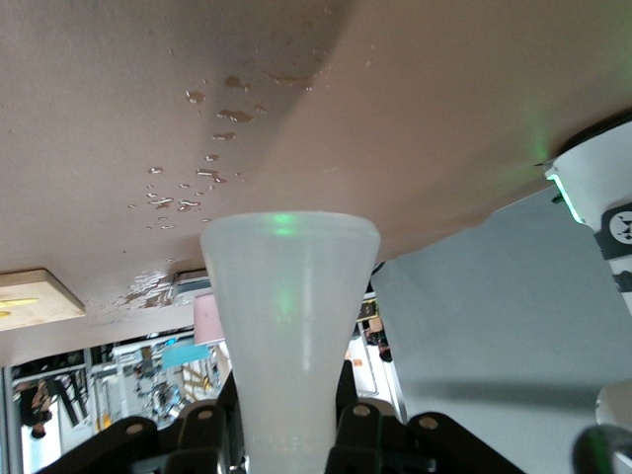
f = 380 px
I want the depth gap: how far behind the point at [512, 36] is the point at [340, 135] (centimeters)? 7.6 cm.
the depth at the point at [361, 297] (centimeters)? 14.5 cm.
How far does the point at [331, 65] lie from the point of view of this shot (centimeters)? 22.4 cm.
